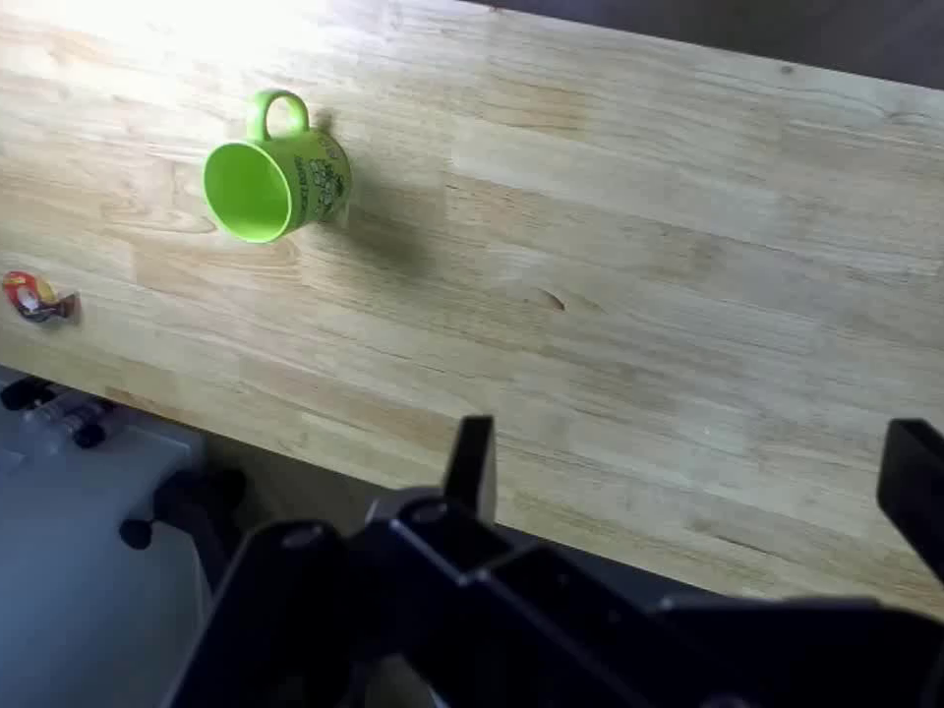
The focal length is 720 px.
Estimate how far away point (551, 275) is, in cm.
65.7
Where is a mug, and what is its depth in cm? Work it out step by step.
Pixel: (289, 188)
Endpoints: (215, 218), (320, 132)
Apparent size = sqrt((320 - 215)**2 + (218 - 132)**2) = 136 px
Real size ~ 11.7 cm
Depth = focal length * real size / apparent size = 720 * 11.7 / 136 = 61.9 cm
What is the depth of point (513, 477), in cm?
77.3
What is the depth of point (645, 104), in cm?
57.1
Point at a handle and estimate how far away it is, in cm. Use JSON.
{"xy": [259, 134], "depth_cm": 58.6}
